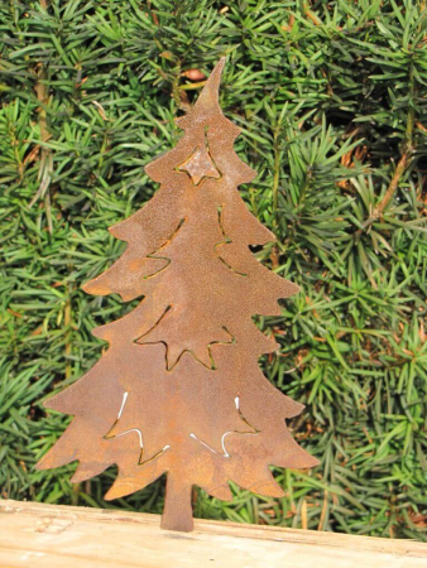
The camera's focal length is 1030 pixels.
**Edge to edge, how wide is the tree trunk at (177,505), in centimetres? Digits only.**
1.6

**Estimate the physical length of the tree top spike at (206,97) from the picture. In centimetres, please. Digits only.**
4.7

**Camera-to-star cutout at (200,167) range, in centimetres? Digits only.**
59.7

**Length of the tree trunk at (177,505) (longest side), in centimetres? Digits only.**
3.2

